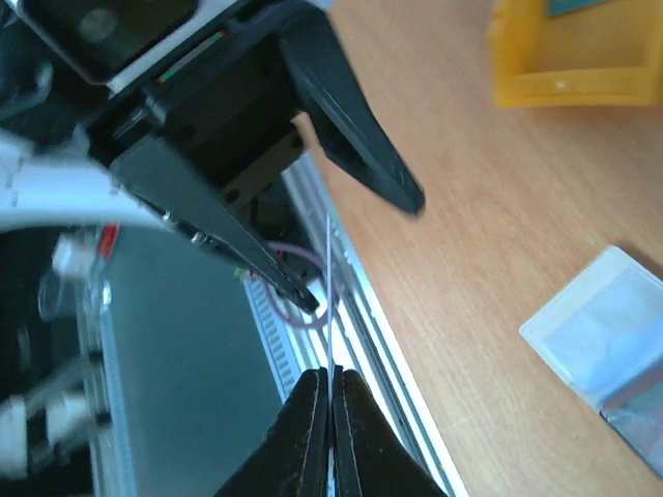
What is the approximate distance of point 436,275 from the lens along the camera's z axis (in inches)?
16.12

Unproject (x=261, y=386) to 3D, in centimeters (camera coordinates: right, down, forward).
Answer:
(-8.5, 17.9, 51.5)

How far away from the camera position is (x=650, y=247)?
1.025 ft

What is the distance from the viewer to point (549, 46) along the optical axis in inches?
14.95

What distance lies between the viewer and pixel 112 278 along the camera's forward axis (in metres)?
0.778

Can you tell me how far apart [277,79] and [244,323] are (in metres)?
0.437

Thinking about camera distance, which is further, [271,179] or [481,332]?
[481,332]

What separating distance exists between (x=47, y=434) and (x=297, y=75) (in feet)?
3.187

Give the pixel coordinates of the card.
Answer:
(327, 275)

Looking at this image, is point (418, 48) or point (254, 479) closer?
point (254, 479)

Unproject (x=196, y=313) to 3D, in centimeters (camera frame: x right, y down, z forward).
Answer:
(-19.9, 10.2, 61.3)

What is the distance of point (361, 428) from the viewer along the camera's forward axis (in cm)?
6.5

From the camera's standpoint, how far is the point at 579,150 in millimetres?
352

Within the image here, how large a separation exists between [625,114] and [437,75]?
186mm

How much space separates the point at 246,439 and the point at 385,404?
0.208 metres

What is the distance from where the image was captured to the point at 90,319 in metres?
0.775

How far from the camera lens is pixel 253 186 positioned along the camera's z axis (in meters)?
0.191

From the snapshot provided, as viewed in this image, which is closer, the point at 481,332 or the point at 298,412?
the point at 298,412
